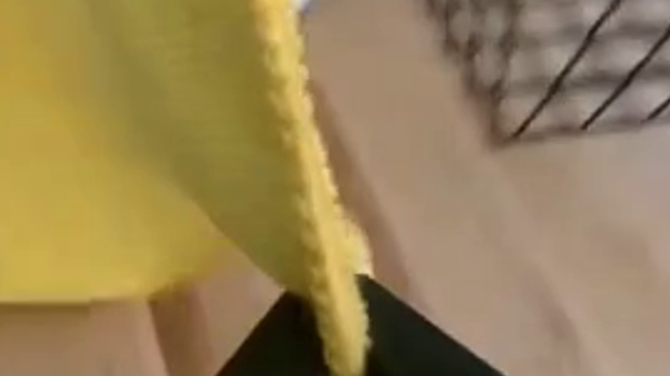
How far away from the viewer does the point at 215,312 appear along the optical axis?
26.9cm

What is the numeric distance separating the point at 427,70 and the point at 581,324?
0.12 metres

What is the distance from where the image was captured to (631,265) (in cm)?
29.9

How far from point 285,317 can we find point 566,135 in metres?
0.27

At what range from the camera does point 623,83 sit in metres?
0.34

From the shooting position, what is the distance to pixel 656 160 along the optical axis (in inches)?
13.03

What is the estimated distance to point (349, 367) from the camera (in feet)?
0.27

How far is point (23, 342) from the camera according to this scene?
0.25 meters

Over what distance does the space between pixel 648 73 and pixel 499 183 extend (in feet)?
0.32

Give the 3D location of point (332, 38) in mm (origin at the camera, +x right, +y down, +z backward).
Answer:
(-2, -65, -352)

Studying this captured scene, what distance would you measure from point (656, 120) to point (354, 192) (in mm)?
133

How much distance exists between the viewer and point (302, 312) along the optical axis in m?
0.09

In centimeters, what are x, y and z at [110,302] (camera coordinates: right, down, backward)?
(-7.5, 3.8, -26.5)

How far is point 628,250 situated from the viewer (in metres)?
0.30

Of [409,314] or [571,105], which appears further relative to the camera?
[571,105]

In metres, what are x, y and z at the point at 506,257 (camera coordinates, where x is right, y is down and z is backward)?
(0.060, 0.025, -0.295)

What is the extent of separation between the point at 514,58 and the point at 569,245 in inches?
3.74

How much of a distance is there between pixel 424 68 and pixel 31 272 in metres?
0.18

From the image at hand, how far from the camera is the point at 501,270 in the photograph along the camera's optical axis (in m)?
0.29
